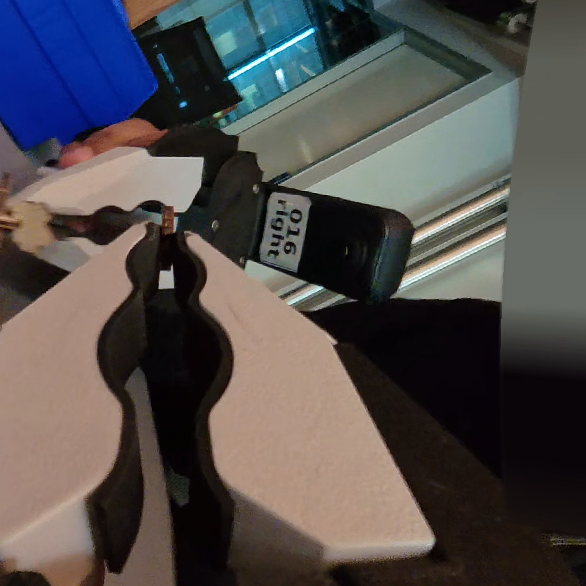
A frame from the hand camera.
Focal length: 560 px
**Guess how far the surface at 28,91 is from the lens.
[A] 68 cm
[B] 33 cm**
[B]

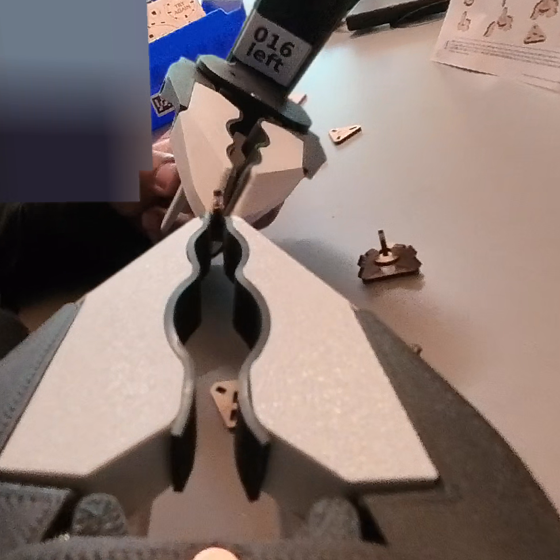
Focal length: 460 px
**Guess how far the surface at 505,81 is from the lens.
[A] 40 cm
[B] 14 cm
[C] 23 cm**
[A]

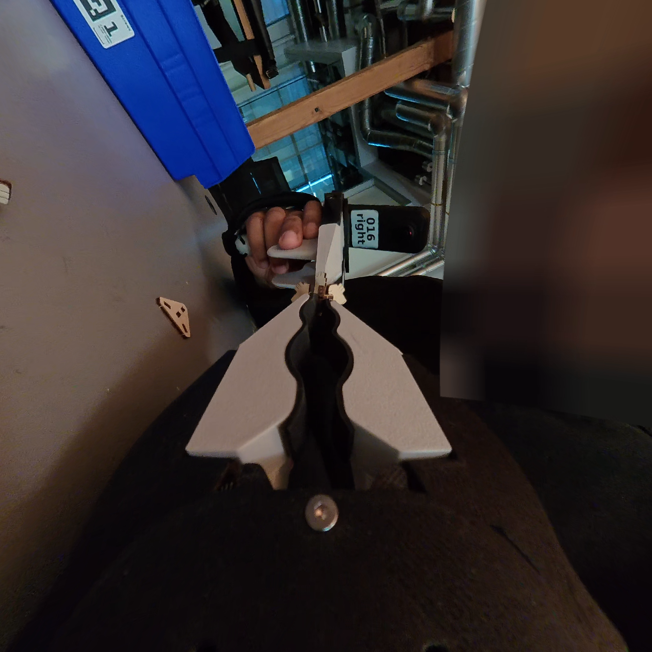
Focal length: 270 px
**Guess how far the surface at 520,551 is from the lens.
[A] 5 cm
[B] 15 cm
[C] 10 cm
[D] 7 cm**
[A]

